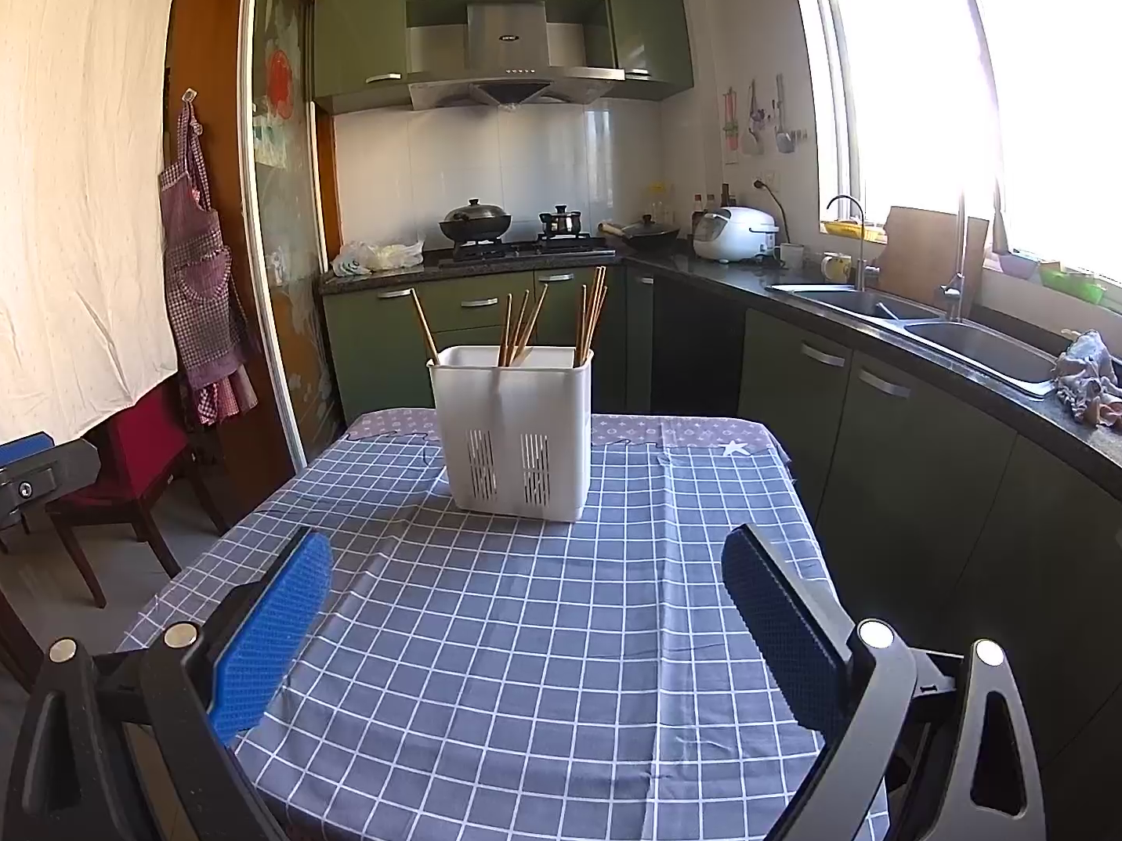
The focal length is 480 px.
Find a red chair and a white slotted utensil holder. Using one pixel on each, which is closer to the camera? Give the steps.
Red chair: pixel (134, 457), depth: about 104.1 cm
White slotted utensil holder: pixel (514, 430), depth: about 42.7 cm
Comparison: 42.7 < 104.1
Answer: white slotted utensil holder
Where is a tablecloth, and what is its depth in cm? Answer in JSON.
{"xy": [526, 669], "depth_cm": 29.8}
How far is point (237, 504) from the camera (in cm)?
157.8
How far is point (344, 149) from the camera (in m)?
2.058
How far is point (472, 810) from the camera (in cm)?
19.7
